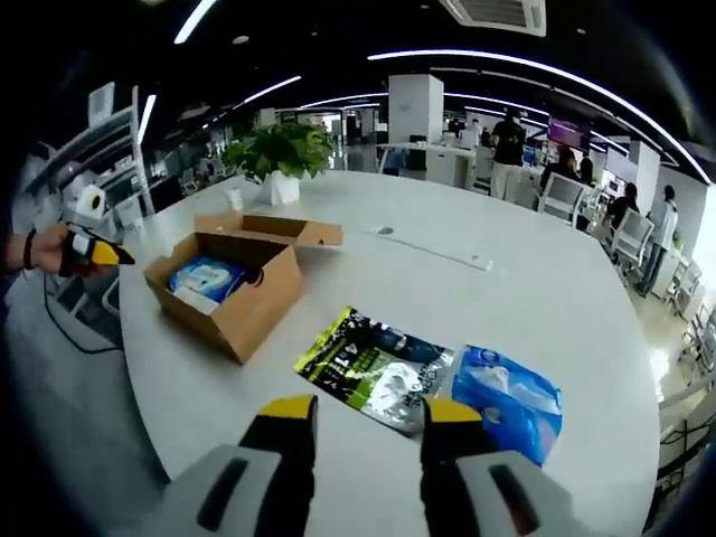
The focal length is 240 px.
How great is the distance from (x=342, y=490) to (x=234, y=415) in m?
0.14

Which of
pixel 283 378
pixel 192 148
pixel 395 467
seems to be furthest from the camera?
pixel 192 148

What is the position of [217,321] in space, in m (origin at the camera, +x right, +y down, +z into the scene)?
(-0.157, 0.035, 0.208)

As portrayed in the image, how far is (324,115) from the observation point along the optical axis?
201.98 inches

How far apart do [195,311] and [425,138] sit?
18.240 feet

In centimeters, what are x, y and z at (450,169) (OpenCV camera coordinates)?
(107.6, -156.2, 270.0)

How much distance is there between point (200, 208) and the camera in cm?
88.0

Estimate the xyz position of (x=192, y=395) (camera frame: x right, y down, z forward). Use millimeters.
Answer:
(-224, 137, 216)

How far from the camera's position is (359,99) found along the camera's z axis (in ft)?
15.63

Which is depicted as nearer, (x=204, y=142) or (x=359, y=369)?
(x=359, y=369)

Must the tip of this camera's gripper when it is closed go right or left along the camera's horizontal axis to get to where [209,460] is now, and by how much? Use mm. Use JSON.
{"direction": "left", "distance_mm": 63}

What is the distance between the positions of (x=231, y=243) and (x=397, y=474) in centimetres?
42.6

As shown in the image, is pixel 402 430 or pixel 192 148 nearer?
pixel 402 430

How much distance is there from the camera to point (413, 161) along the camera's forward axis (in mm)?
4006

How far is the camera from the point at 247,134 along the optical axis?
1.795 ft

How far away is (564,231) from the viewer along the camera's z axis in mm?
627

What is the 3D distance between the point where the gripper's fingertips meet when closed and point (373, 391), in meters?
0.12

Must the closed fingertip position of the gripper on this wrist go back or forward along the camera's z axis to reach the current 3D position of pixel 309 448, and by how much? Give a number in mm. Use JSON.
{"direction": "back", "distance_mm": 59}

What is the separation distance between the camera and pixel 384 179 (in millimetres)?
1004

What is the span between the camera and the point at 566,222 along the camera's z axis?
5.805 ft

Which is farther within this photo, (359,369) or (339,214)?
(339,214)

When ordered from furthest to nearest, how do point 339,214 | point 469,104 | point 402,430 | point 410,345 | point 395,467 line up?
point 469,104 > point 339,214 > point 410,345 > point 402,430 > point 395,467

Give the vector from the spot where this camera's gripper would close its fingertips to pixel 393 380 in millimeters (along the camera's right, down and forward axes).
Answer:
(16, 46, 116)

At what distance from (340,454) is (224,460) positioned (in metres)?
0.17

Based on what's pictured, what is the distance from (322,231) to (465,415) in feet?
1.12

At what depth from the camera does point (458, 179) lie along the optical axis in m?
2.82

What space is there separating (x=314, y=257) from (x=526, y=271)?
17.25 inches
